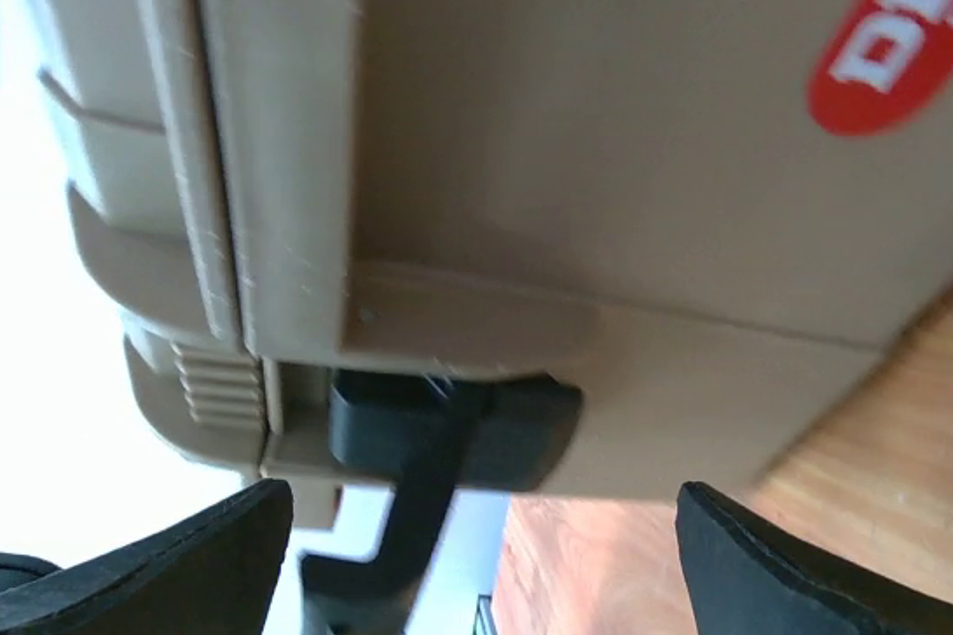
| remaining fingertip advance to the red label at pixel (896, 49) | 1.8 inches |
| the red label at pixel (896, 49) left/right of gripper | right |
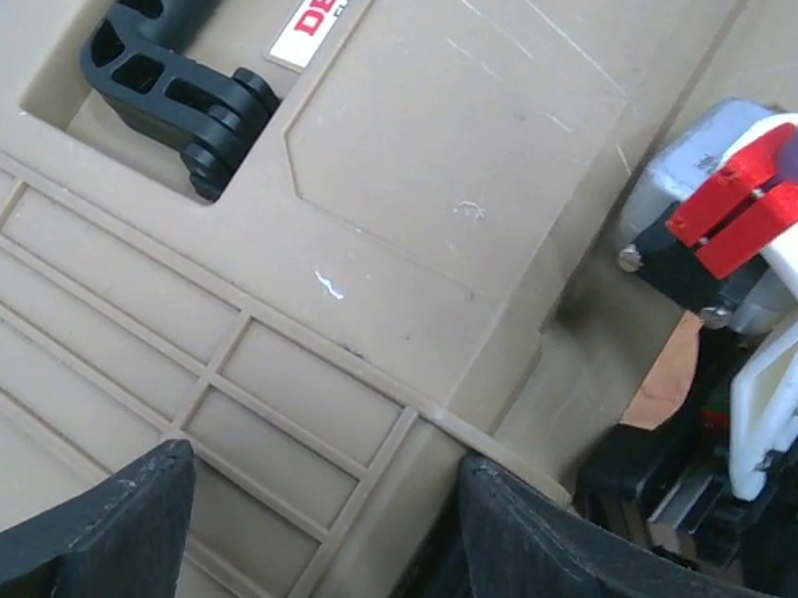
| remaining fingertip advance to the black latch at pixel (207, 115) | 3.3 inches |
| the black latch at pixel (207, 115) left/right of gripper | left |
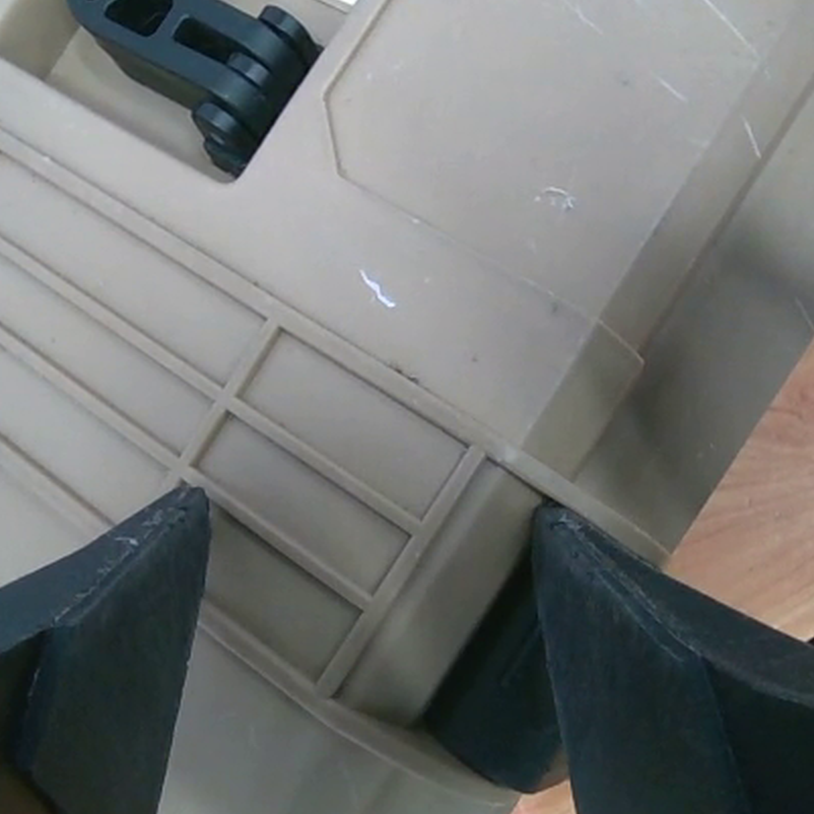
| remaining fingertip advance to the black latch at pixel (226, 63) | 3.5 inches |
| the black latch at pixel (226, 63) left/right of gripper | left |
